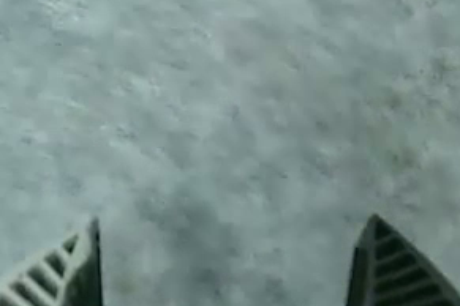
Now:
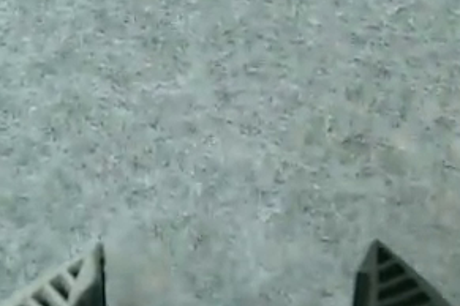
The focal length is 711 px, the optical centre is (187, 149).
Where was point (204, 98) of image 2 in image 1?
[416, 70]
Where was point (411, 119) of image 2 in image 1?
out of view
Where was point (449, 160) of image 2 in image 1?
out of view
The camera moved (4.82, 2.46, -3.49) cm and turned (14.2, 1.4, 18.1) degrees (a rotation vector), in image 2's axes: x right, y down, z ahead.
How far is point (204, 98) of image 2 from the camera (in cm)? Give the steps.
Same point in image 1: (416, 70)
Lens distortion: small
Corrected for the turn = (416, 70) rotated by (-14.2, -1.4, -18.1) degrees = (388, 180)
Shift in x = 388 − 204 = 184 px
Pixels from centre = 388 − 187 = 201 px
Depth = (focal length × move right − pixels from centre × move ahead) / shift = (711 × 4.82 − 201 × (-3.49)) / 184 = (3427.02 − (-701.49)) / 184 = 4128.51 / 184 = 22.4 cm
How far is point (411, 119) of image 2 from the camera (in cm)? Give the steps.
Same point in image 1: out of view, so can't triangulate
Depth by eye ≈ 22.6 cm
